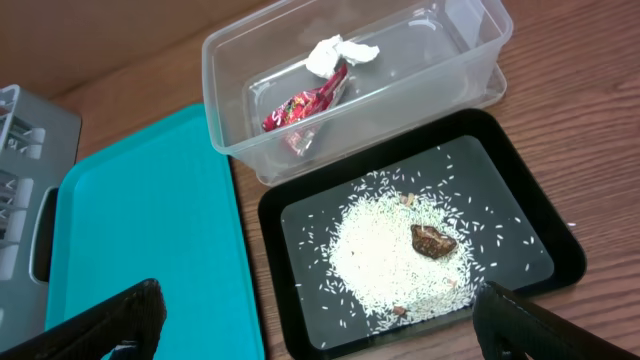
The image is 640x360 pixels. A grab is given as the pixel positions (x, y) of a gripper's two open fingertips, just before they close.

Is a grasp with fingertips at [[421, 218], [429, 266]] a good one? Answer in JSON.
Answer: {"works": true}

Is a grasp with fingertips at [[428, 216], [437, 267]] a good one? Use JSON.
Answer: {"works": true}

